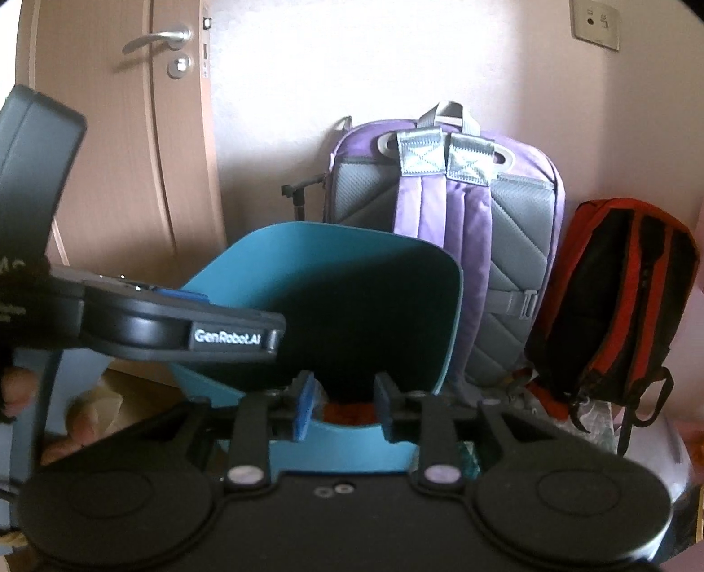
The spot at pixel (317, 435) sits seventeen centimetres from the camera.
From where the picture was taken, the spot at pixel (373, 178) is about thirty-eight centimetres away.
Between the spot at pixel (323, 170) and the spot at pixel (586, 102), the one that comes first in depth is the spot at pixel (586, 102).
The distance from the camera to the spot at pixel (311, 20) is forty-seven centimetres.
